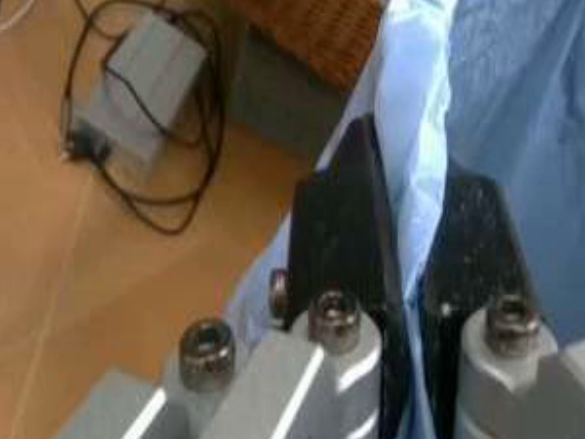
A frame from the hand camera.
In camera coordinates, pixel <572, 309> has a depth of 22.9 cm.
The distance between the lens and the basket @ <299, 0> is 107.9 cm.
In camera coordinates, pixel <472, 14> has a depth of 15.4 cm.
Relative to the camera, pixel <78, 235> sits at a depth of 97.1 cm.
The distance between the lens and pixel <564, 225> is 21.5 cm.
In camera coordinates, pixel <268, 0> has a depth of 109.3 cm.
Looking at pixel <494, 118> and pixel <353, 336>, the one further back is pixel <494, 118>.
